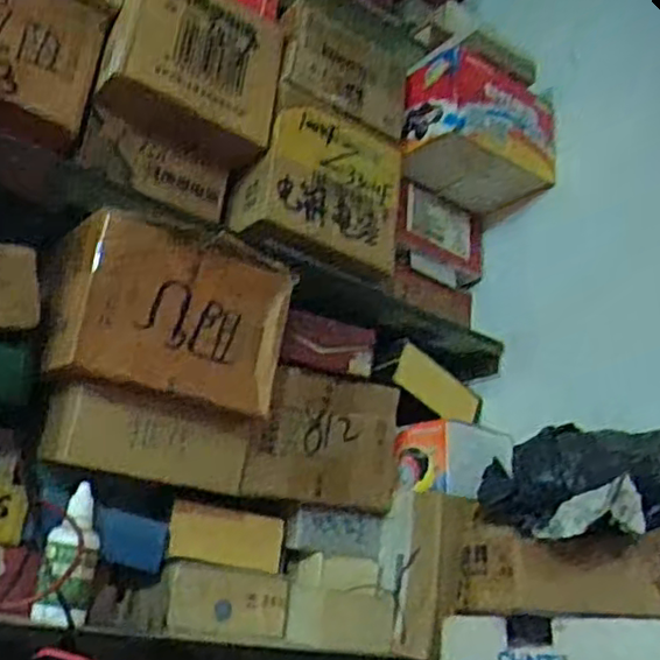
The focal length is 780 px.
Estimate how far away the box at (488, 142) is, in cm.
79.5
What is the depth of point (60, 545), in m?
0.51
